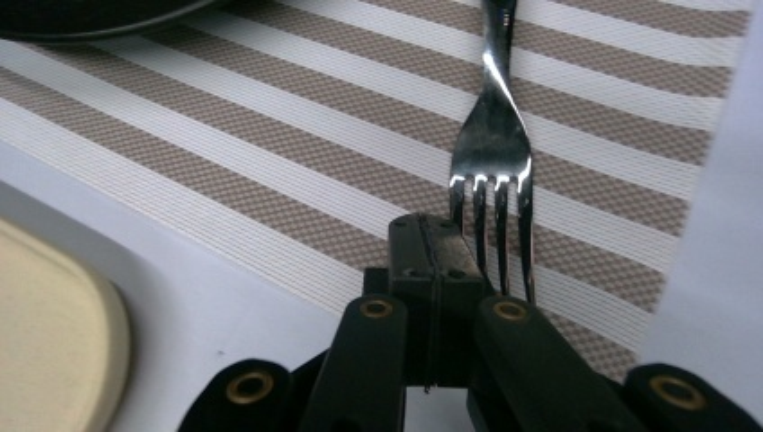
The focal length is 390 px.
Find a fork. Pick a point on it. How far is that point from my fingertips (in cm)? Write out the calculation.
Where the fingertips would meet: at (411, 238), depth ≈ 11.2 cm
Fork: at (492, 152), depth ≈ 12.0 cm
Ahead = object depth - fingertip depth = 12.0 - 11.2 = 0.8 cm
Right of the fingertips ≈ 2.5 cm
Down from the fingertips ≈ -2.6 cm
Straight-line distance = √(ahead² + right² + down²) = √(0.8² + 2.5² + (-2.6)²) = 3.7 cm
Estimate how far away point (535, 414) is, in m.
0.048
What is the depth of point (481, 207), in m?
0.109
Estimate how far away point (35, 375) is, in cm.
11.5
